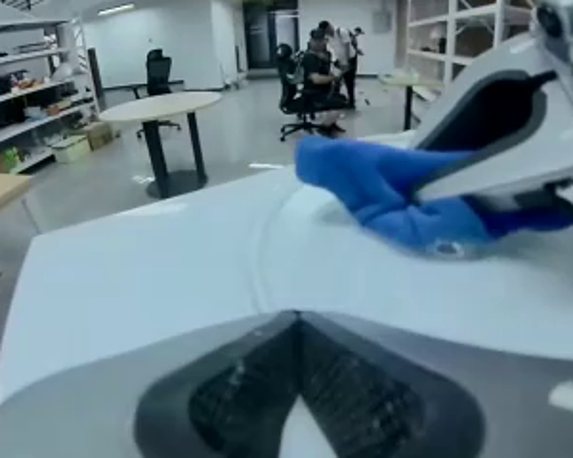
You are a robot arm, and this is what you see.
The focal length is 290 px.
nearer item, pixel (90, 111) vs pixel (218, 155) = Pixel (218, 155).
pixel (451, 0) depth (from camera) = 1.93 m.
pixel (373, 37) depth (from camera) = 4.59 m.
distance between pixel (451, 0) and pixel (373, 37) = 3.09 m.
